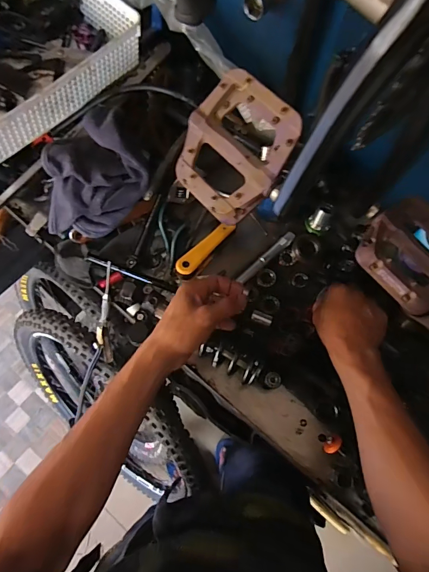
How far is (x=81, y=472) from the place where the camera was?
0.381m

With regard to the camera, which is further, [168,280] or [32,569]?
[168,280]

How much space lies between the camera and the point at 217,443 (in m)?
1.317

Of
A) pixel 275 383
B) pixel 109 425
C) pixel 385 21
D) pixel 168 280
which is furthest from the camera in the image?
pixel 168 280

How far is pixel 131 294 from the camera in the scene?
59.3 centimetres

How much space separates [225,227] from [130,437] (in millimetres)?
352

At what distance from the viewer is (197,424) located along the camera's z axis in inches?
52.88

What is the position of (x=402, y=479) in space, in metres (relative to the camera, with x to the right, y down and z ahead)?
(0.190, 0.196, 0.388)

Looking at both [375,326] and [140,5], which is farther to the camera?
[140,5]

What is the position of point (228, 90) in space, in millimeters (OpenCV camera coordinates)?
(12, -164, 322)

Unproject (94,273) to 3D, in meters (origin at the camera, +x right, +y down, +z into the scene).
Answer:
(-0.188, -0.019, 0.601)

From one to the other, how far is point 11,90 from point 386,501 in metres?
0.742

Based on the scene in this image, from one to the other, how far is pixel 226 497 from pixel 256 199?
0.482 meters

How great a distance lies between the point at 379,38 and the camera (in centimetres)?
18.7

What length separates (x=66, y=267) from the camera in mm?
606

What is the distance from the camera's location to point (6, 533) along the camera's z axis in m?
0.337

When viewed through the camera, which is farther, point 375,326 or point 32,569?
point 375,326

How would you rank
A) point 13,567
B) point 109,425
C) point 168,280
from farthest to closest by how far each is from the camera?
point 168,280 > point 109,425 > point 13,567

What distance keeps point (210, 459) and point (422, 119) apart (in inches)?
50.88

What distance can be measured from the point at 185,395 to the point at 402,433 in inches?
21.24

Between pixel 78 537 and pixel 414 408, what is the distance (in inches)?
18.35

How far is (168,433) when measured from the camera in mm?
787

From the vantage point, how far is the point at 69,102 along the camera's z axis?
0.586 meters
